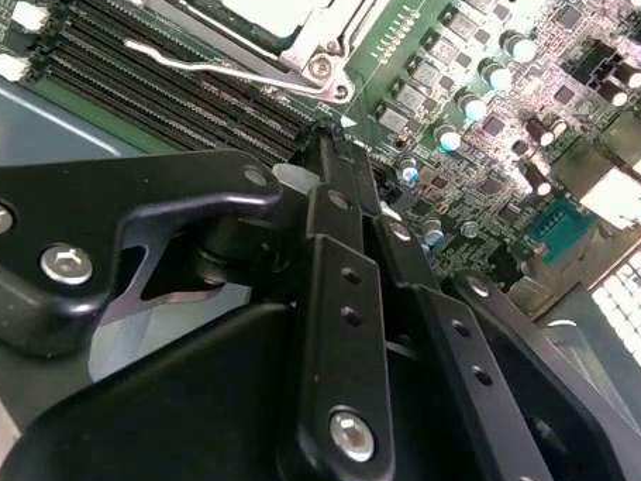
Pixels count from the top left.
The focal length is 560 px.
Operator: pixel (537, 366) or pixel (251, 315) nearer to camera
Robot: pixel (251, 315)
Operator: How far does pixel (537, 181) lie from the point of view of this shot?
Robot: 227 mm
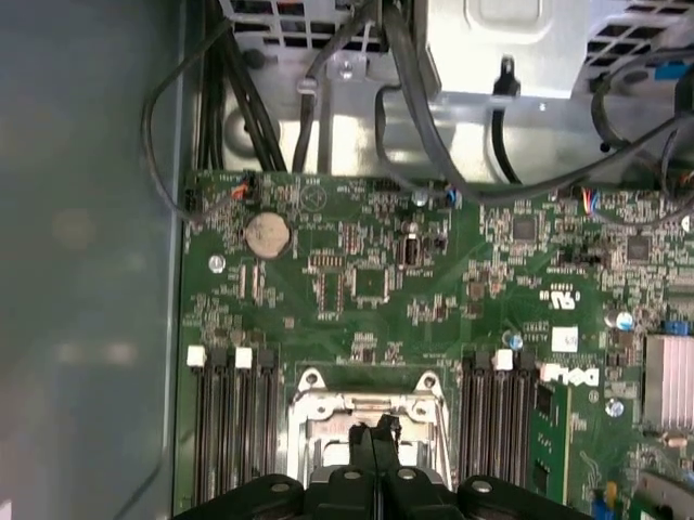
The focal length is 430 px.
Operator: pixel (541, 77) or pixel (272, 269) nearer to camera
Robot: pixel (541, 77)
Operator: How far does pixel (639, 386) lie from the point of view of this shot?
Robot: 213 mm
